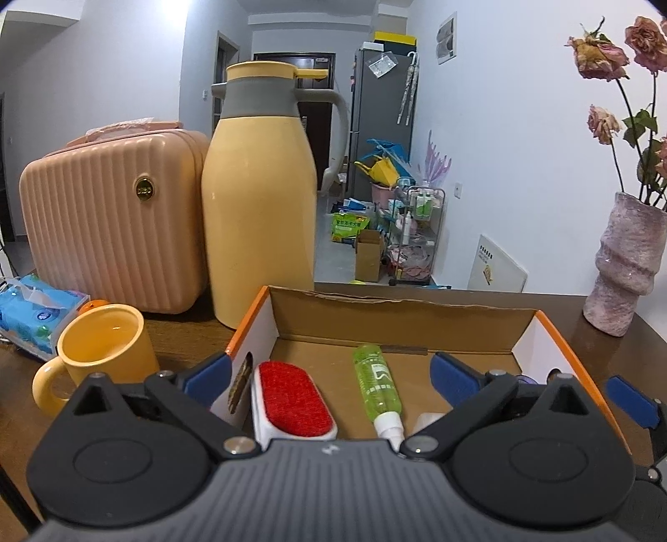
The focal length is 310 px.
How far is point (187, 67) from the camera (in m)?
1.97
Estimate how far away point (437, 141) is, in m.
1.94
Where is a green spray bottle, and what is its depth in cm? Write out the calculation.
Pixel: (377, 387)
Opposite edges: (363, 403), (398, 393)
Apparent span = √((398 - 363)² + (403 - 393)²) = 36 px
Physical span ≈ 3.2 cm
Depth = focal length · physical span / apparent span = 310 · 3.2 / 36 = 27.6 cm
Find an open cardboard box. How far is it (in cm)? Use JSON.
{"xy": [400, 317], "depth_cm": 33.6}
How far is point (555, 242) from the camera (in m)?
0.83
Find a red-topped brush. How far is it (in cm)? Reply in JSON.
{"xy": [292, 398], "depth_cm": 21.7}
